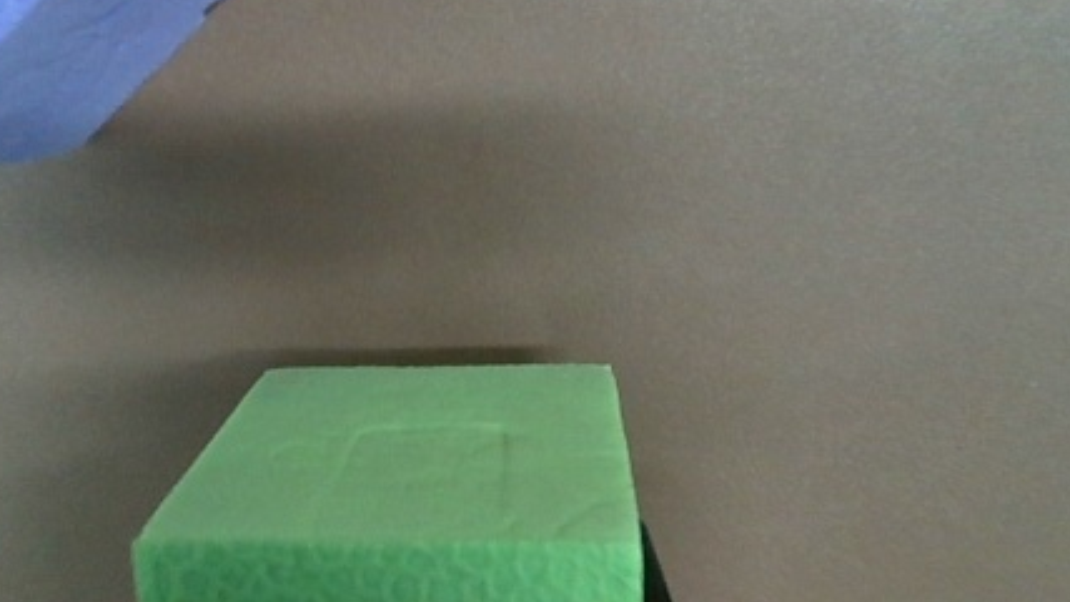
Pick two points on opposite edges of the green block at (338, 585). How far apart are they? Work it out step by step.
Physical span: about 5.9 cm
Edges: (139, 585), (642, 585)
Apparent span = 642 - 139 = 503 px
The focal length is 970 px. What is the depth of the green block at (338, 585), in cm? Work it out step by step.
Depth = focal length * physical span / apparent span = 970 * 5.9 / 503 = 11.4 cm
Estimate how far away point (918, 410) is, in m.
0.184
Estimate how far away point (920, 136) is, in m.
0.175
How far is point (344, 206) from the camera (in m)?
0.190
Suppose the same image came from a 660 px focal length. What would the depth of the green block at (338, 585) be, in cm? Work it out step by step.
Depth = focal length * physical span / apparent span = 660 * 5.9 / 503 = 7.7 cm
